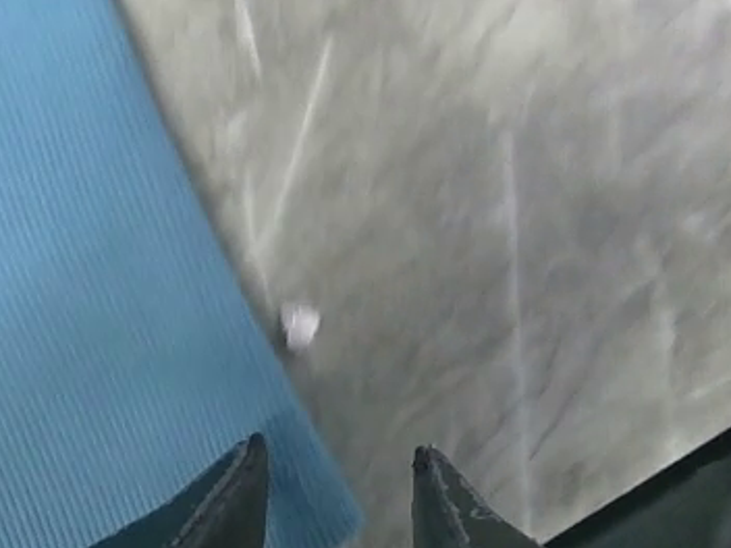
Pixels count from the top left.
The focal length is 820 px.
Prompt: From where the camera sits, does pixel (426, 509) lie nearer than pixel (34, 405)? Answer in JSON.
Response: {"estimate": true}

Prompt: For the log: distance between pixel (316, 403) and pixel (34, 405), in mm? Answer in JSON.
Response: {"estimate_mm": 55}

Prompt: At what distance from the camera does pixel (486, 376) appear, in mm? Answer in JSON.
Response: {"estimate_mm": 174}

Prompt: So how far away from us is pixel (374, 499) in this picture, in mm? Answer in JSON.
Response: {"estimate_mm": 171}

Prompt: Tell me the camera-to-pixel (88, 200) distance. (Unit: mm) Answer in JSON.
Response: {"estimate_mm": 153}

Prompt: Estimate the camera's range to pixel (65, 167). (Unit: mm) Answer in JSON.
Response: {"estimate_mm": 152}

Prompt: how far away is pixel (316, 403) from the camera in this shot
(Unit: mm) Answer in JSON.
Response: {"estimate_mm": 166}

